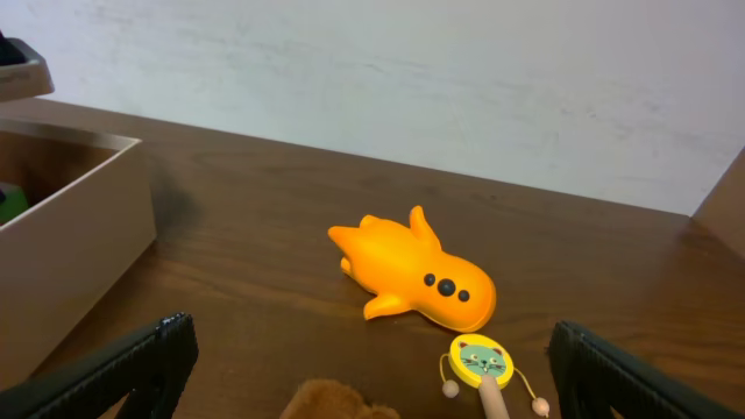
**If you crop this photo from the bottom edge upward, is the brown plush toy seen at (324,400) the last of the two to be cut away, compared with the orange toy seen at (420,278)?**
no

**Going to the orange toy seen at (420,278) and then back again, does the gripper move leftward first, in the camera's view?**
no

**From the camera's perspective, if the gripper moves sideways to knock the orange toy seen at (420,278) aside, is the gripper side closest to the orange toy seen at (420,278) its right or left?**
right

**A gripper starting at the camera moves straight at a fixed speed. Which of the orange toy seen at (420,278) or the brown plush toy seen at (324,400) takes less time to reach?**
the brown plush toy

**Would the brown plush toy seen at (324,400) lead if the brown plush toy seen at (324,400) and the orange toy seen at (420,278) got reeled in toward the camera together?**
yes

